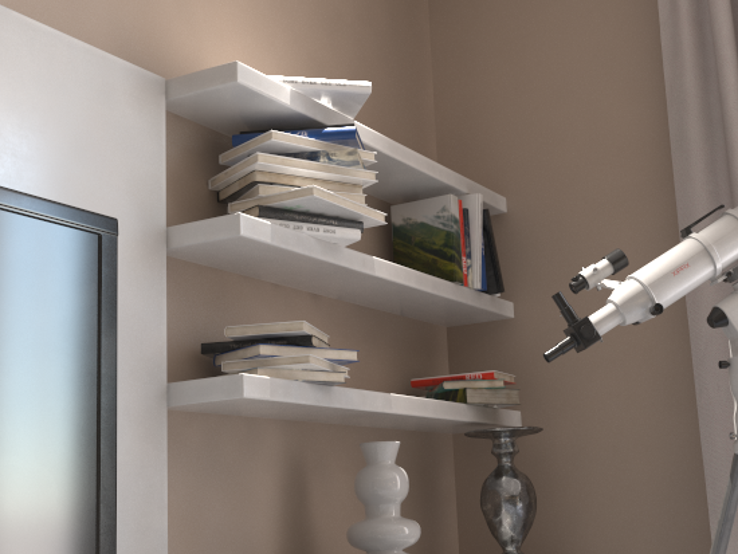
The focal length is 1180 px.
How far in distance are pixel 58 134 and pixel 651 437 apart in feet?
5.97

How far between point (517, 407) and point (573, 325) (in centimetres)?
114

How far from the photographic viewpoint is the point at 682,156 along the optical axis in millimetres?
3217

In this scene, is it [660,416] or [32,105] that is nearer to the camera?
[32,105]

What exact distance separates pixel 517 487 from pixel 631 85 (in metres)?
1.23

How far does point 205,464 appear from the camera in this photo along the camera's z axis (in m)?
2.56

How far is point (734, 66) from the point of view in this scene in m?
3.14

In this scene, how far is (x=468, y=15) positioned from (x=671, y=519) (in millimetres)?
1690

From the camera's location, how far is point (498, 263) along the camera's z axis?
11.1 feet

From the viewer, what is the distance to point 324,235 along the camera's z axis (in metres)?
2.63

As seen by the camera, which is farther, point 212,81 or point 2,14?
point 212,81

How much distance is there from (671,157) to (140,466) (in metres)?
1.80

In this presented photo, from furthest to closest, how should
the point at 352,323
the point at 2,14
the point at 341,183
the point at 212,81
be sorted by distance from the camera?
1. the point at 352,323
2. the point at 341,183
3. the point at 212,81
4. the point at 2,14

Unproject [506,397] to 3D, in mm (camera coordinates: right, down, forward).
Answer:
(379, 332, 3231)

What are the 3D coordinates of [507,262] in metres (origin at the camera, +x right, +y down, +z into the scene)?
(0.42, -0.04, 3.55)

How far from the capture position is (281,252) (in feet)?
8.41

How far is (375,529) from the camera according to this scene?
2676mm

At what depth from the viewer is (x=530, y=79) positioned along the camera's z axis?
3610 millimetres

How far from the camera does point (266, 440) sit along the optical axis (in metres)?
2.76

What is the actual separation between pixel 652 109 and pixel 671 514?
45.6 inches

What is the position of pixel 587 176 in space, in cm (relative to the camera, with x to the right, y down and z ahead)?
(65, -30, 346)

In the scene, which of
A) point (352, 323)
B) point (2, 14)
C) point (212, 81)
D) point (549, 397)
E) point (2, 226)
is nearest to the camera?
point (2, 226)

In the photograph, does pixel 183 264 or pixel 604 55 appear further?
pixel 604 55
